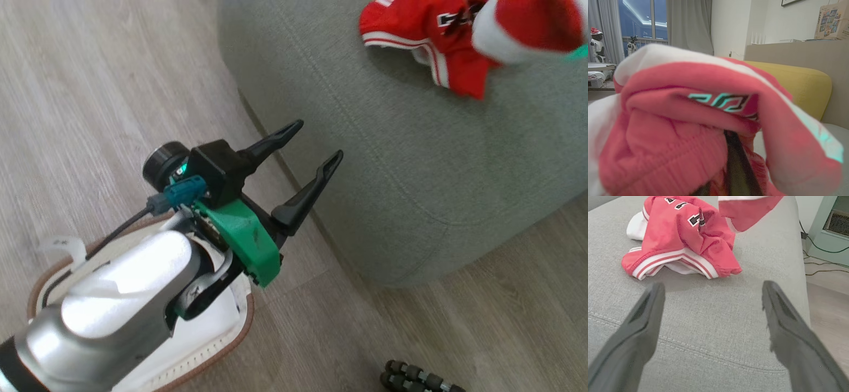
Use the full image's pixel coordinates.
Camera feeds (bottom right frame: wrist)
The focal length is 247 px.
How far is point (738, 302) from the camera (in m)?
0.385
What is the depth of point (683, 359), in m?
0.325
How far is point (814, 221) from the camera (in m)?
1.492
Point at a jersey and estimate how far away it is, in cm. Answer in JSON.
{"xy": [682, 236], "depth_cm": 35.0}
